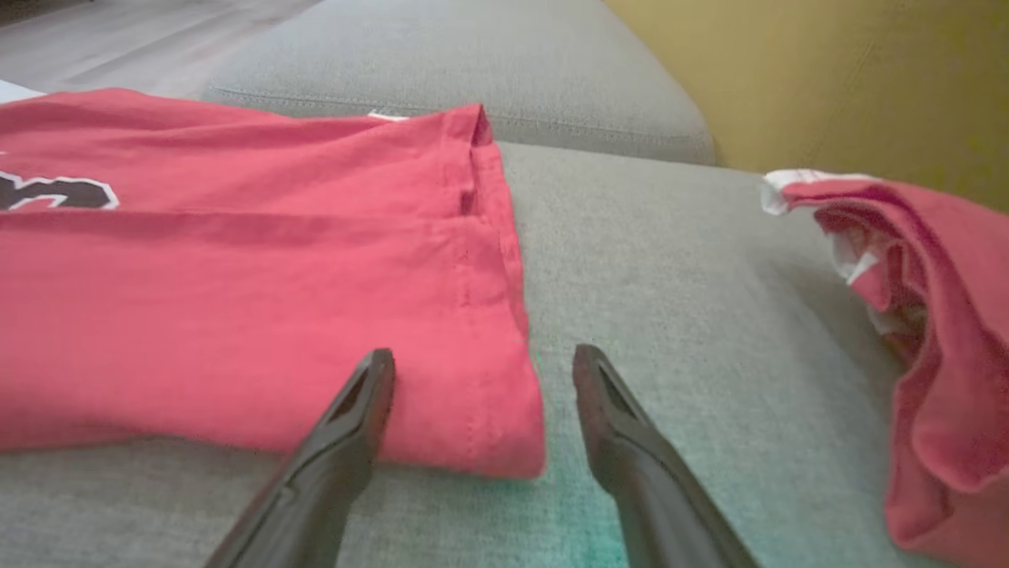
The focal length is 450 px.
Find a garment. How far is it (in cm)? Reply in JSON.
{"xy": [945, 264], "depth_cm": 9.9}
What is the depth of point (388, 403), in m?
0.100
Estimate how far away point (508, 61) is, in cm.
45.9
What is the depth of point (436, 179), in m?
0.199
